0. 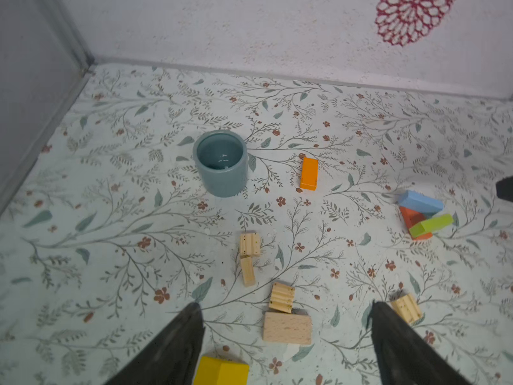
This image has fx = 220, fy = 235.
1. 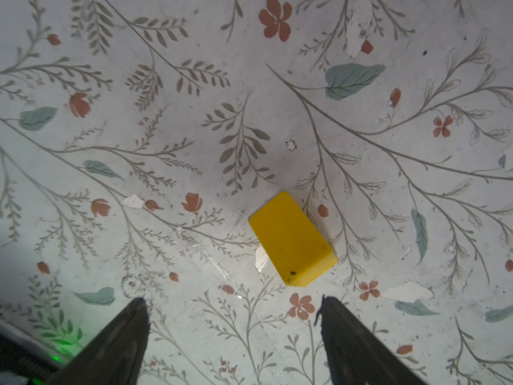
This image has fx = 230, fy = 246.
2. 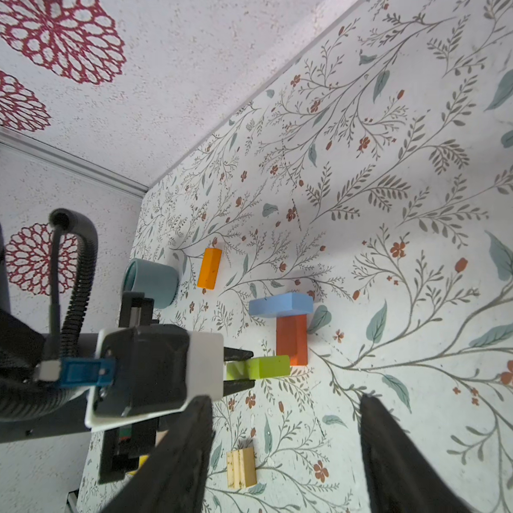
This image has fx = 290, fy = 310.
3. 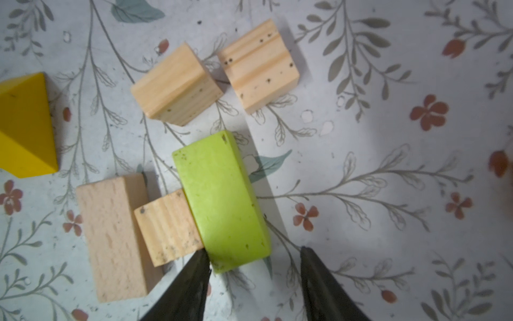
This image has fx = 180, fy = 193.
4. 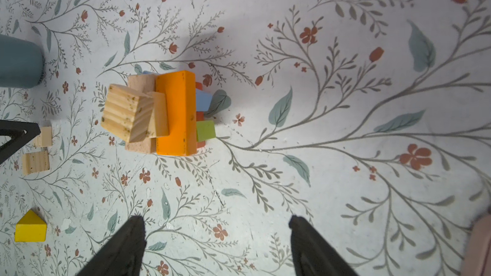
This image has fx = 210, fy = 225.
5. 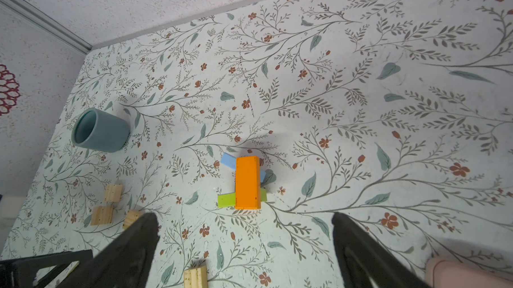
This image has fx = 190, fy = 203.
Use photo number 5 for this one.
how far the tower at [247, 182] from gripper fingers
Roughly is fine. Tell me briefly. Looks like 14 cm.
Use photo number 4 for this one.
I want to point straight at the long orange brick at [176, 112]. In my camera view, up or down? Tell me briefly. Should be up.
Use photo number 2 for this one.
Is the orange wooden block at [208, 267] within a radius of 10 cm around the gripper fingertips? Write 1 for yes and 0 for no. 0
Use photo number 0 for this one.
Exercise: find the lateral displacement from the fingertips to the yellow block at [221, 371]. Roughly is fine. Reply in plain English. Roughly 7 cm to the left for the yellow block at [221, 371].
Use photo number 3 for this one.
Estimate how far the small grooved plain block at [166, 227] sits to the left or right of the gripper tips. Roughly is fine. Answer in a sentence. I'd say 4 cm to the left.
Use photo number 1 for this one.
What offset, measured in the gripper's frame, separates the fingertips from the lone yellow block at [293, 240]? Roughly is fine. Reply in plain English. Should be 3 cm to the right, 1 cm up and 3 cm forward.
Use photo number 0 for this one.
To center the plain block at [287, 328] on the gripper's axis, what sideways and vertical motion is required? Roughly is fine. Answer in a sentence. Shift it 0 cm to the right and 17 cm down.
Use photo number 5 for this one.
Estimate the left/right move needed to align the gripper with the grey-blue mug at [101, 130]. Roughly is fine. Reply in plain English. Roughly 28 cm to the left for the grey-blue mug at [101, 130].
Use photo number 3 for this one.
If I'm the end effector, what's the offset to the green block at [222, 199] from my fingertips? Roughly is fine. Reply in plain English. 1 cm to the left, 3 cm up and 1 cm forward in the gripper frame.
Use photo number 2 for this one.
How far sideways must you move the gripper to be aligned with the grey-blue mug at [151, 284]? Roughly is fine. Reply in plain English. Roughly 22 cm to the left for the grey-blue mug at [151, 284].
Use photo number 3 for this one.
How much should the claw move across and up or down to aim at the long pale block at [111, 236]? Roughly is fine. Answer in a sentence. Shift 7 cm to the left and 1 cm up.
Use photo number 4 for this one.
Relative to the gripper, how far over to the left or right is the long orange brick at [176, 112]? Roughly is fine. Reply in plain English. For the long orange brick at [176, 112]: 3 cm to the left.
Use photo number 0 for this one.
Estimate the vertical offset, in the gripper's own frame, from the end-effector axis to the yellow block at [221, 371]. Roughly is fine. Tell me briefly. About 17 cm down.
